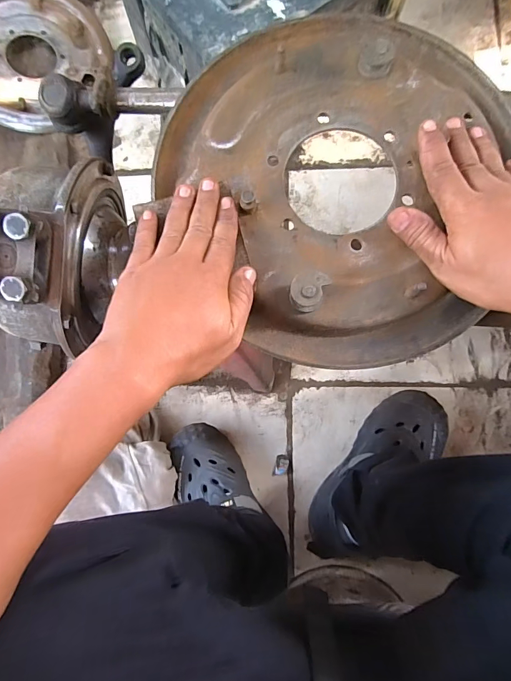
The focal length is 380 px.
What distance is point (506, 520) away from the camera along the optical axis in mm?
317

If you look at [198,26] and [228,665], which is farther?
[198,26]

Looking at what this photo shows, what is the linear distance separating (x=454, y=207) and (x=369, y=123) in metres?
0.11

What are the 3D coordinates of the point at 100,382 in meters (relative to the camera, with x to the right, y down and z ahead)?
(-0.091, 0.025, 0.216)

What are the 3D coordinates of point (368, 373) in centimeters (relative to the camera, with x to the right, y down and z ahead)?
(18.9, 5.7, 65.4)

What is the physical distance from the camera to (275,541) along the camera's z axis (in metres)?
0.51

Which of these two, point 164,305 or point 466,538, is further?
point 466,538

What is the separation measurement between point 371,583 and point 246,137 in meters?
0.61

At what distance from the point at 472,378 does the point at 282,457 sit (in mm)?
339

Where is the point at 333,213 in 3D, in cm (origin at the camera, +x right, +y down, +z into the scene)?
(14.0, -22.9, 71.1)

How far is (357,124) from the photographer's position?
32.5cm

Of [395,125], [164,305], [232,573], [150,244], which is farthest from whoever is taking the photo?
[232,573]

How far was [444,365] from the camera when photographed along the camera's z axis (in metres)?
0.66

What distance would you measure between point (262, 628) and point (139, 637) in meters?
0.12

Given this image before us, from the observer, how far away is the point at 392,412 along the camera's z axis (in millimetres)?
599

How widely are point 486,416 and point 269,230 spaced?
1.737ft

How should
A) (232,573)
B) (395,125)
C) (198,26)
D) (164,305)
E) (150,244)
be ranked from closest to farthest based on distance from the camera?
(164,305) < (150,244) < (395,125) < (232,573) < (198,26)

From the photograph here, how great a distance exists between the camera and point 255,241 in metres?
0.31

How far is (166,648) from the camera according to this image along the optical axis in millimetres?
234

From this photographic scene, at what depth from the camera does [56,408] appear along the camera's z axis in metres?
0.21

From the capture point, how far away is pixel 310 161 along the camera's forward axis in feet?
2.40

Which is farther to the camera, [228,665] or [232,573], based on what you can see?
[232,573]

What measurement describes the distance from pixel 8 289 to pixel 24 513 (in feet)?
0.54
